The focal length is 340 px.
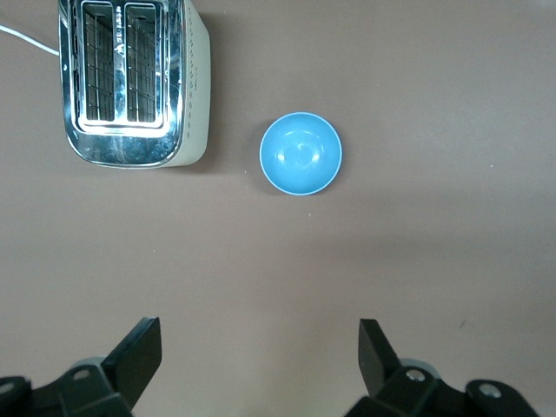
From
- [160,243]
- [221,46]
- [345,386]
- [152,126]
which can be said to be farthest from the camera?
[345,386]

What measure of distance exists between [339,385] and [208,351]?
0.27 m

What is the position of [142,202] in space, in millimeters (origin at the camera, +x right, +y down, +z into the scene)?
(-256, -17, 619)

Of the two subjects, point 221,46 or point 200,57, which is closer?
point 200,57

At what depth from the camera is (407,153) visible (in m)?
0.61

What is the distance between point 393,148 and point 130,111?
1.420 ft

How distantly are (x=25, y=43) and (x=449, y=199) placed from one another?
80.0 cm

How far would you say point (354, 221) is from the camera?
0.62 metres

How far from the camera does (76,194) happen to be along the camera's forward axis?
0.62 m

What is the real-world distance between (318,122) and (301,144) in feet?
0.16

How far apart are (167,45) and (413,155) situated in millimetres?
439

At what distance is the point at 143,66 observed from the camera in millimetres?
448

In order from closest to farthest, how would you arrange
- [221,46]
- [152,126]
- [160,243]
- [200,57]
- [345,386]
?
[152,126]
[200,57]
[221,46]
[160,243]
[345,386]

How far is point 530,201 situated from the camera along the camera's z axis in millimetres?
618

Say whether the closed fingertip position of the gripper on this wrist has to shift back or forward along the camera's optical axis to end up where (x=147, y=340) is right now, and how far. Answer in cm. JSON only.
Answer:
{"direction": "back", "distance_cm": 2.8}

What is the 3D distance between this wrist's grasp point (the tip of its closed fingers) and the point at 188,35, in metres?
0.40

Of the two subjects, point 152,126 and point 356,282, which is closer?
point 152,126

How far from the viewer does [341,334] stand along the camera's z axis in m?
0.66

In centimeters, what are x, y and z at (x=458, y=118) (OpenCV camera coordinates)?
(31.7, -16.7, 59.7)

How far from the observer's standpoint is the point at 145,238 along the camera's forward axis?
62.9 centimetres

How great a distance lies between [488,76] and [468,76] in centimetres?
3.5

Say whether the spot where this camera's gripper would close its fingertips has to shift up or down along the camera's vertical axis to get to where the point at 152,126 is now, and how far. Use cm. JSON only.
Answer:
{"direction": "up", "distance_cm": 17.1}

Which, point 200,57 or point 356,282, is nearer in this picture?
point 200,57

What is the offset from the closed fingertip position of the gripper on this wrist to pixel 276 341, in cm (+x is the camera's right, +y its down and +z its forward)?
(0.2, 19.2, 49.4)

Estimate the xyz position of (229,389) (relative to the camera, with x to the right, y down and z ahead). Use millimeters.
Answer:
(-102, 357, 673)

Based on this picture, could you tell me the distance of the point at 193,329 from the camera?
655 millimetres

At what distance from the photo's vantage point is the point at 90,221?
62.4 centimetres
